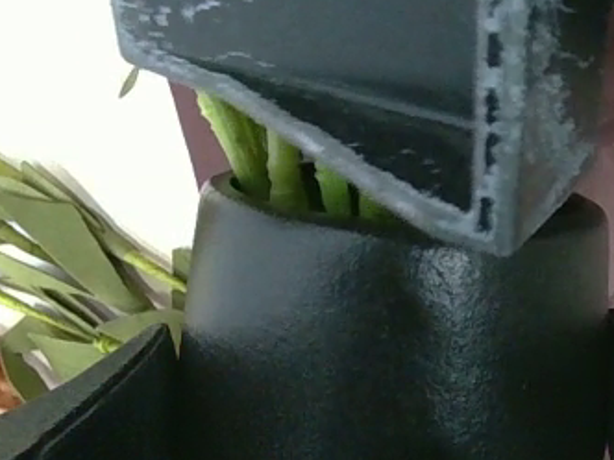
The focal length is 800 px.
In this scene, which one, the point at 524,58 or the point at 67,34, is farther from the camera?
the point at 67,34

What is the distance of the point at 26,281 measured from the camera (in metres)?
0.225

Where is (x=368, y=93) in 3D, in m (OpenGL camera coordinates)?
(0.007, 0.016, -0.091)

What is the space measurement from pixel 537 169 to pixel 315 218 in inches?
1.42

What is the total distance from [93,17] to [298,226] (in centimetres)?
12.4

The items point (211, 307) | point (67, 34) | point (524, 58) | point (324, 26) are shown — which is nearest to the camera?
point (524, 58)

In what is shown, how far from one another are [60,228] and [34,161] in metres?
0.019

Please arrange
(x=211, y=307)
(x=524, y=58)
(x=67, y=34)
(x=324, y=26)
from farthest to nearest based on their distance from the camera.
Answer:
(x=67, y=34), (x=211, y=307), (x=324, y=26), (x=524, y=58)

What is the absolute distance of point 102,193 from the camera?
216 mm

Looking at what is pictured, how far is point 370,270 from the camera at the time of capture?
0.102 meters

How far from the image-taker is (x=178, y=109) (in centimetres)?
20.2

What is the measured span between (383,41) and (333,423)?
0.051m

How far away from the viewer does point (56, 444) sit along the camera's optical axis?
0.092 metres

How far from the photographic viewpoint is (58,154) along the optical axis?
21.8 centimetres

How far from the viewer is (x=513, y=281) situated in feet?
0.343

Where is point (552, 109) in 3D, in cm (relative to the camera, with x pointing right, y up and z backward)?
(2.4, 1.2, -7.6)

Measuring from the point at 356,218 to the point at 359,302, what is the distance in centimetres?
1.1

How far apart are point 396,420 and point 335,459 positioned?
1.0 centimetres

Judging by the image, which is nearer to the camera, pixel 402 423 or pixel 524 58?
pixel 524 58

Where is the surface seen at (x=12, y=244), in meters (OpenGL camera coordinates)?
(-0.079, -0.004, -0.227)

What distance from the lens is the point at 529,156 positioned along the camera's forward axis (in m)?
0.074

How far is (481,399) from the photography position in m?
0.105

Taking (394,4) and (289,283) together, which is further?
(289,283)
